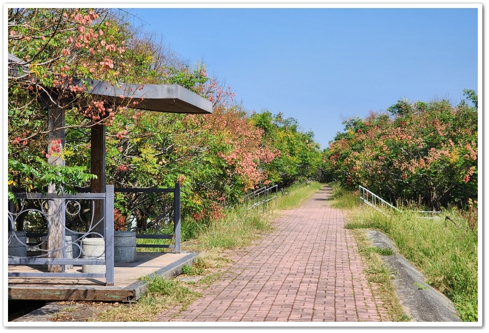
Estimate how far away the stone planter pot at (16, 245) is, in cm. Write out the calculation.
Endpoints: (17, 231), (17, 256)
True size ≈ 38.1 cm
Apparent size = 256 − 231 = 25 px
Focal length ≈ 550 px
Distance from the camera = focal length × true size ÷ apparent size = 550 × 38.1 ÷ 25 = 838.2 cm
